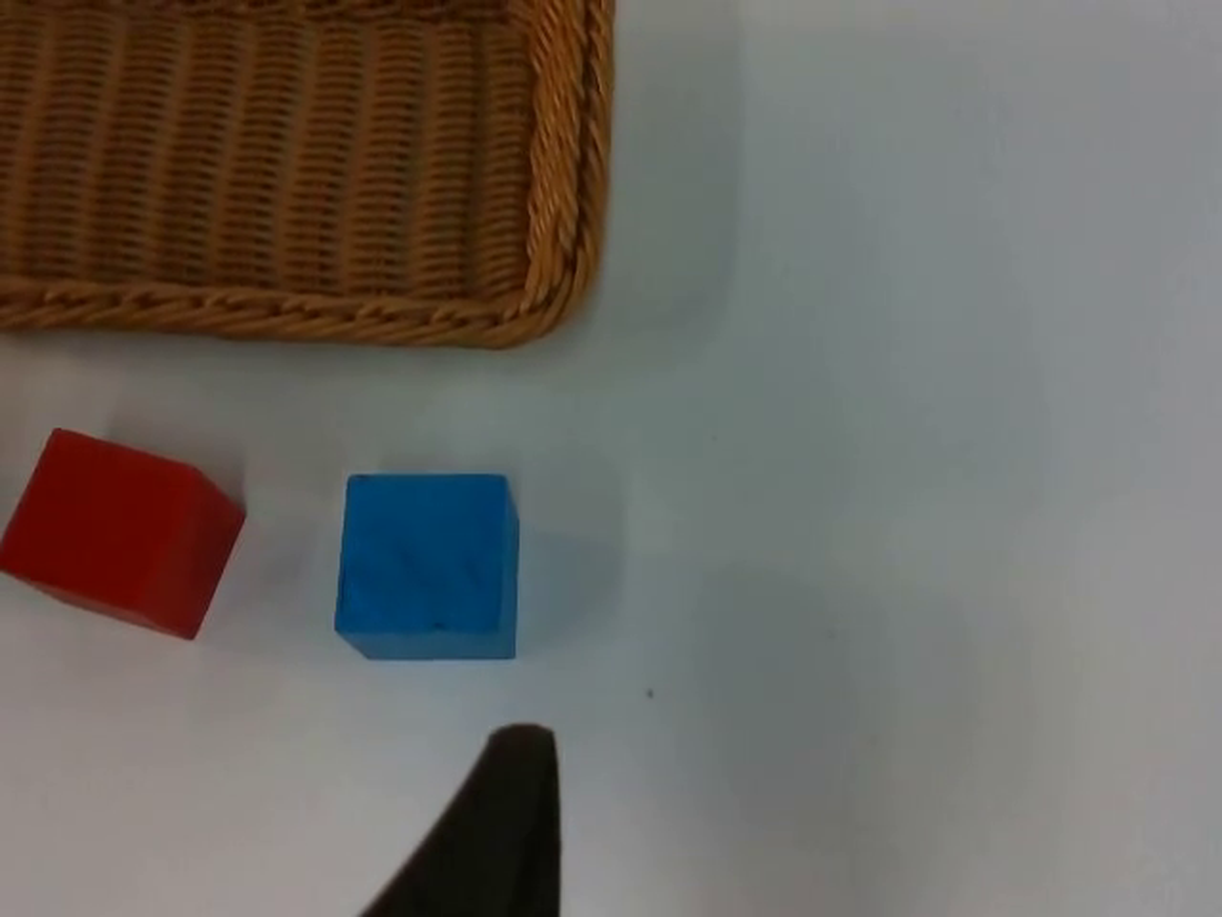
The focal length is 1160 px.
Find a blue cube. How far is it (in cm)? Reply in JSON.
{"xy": [428, 566], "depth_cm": 34.7}
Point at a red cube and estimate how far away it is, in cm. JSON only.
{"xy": [119, 530], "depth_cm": 35.6}
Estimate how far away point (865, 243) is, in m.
0.439
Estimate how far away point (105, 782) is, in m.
0.378
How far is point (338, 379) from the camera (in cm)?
42.4
